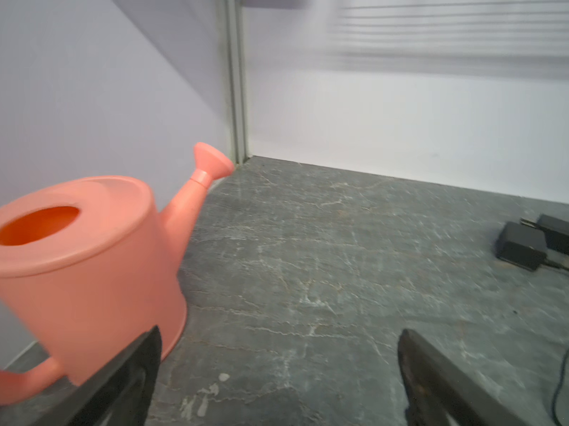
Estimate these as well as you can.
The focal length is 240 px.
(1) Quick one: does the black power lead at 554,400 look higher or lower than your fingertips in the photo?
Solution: Lower.
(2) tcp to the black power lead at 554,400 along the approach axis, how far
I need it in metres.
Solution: 0.031 metres.
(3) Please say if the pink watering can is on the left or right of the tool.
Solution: Left.
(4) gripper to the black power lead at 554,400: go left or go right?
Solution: Right.
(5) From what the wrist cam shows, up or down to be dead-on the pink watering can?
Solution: Up.
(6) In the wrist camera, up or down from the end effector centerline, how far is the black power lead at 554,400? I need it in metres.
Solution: Down 0.102 metres.
